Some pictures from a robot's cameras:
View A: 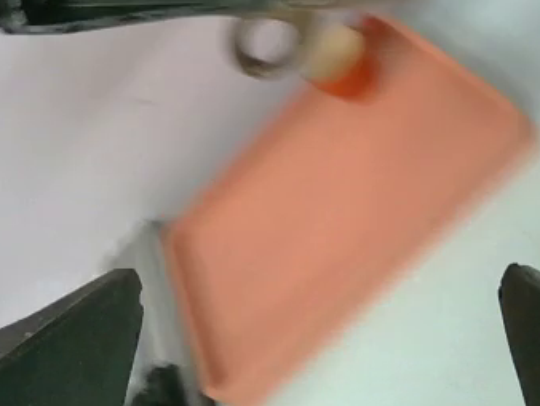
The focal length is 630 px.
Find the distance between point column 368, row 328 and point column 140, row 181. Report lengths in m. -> 0.367 meters
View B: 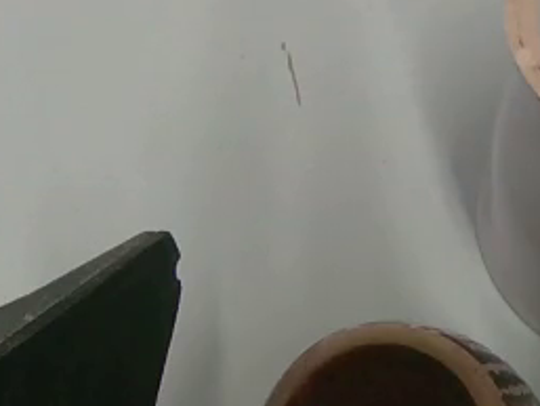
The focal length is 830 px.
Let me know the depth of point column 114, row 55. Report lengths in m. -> 0.291 meters
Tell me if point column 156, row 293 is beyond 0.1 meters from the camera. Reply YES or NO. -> YES
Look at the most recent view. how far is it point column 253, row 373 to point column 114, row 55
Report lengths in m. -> 0.124 meters
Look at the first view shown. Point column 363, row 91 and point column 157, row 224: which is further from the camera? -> point column 157, row 224
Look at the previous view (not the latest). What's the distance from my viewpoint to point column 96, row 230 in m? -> 0.777 meters
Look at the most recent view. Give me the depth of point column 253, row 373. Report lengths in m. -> 0.228 meters
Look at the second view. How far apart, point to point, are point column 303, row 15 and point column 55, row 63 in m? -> 0.087 meters
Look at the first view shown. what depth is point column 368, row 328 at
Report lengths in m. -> 0.494 meters
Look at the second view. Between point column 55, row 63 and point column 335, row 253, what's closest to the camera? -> point column 335, row 253
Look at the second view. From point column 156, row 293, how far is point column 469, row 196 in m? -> 0.117 meters
